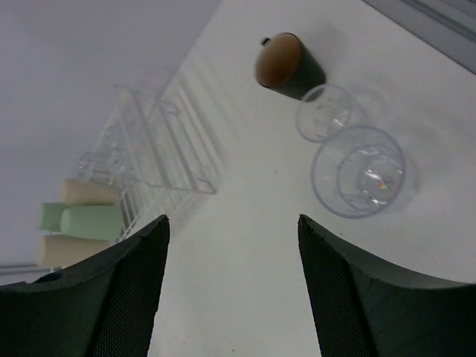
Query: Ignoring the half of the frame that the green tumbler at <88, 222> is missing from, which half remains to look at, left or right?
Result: left
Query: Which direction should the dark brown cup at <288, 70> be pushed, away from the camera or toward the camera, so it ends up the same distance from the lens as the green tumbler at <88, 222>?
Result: away from the camera
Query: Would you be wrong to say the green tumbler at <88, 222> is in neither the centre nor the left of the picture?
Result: yes
